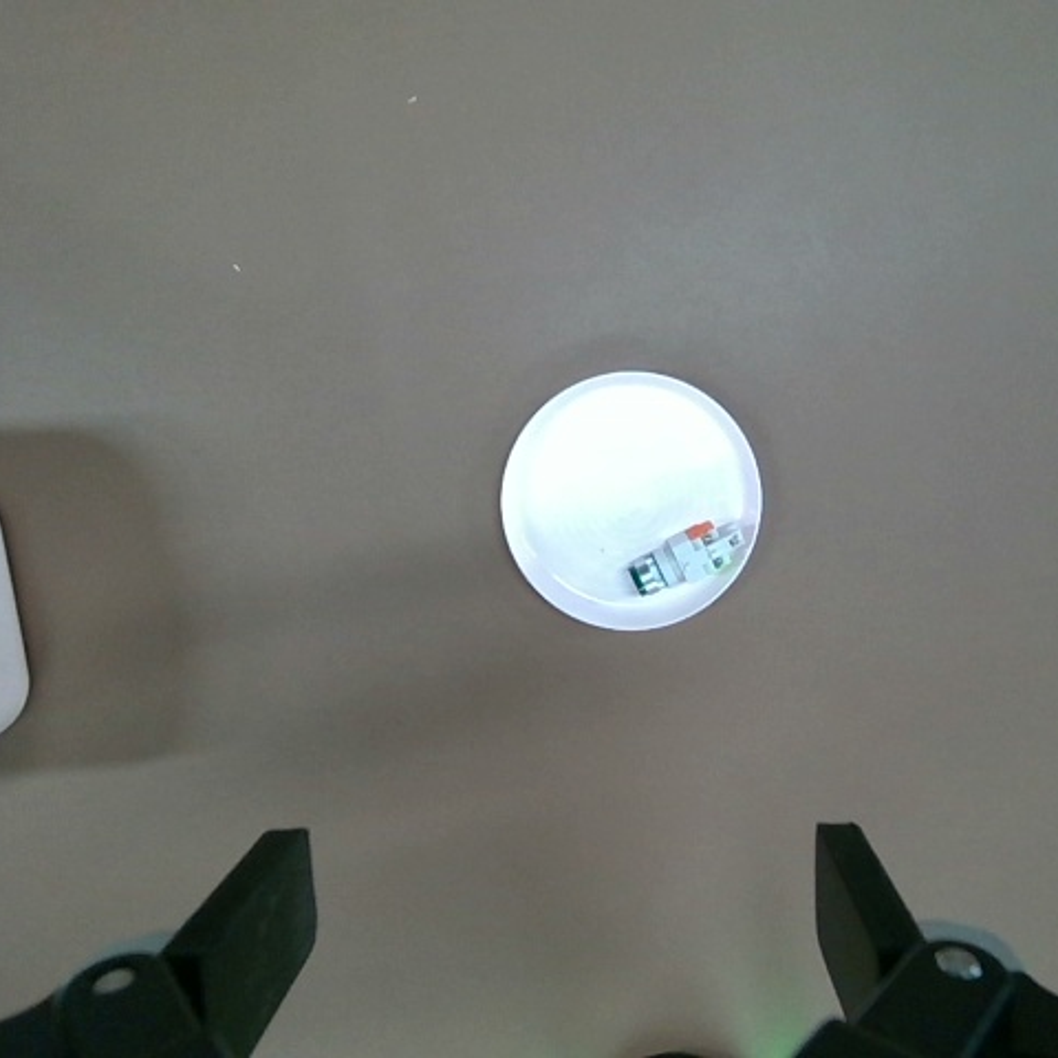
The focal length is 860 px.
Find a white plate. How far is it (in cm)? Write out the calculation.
Pixel: (596, 474)
Edges: (514, 560), (749, 443)
Size in pixels = sqrt((749 - 514)**2 + (560 - 443)**2) = 263 px
Physical size ~ 18.7 cm
Distance = focal length * physical size / size in pixels = 860 * 18.7 / 263 = 61.1 cm
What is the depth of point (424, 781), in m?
0.653
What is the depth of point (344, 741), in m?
0.647
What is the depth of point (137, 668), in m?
0.634
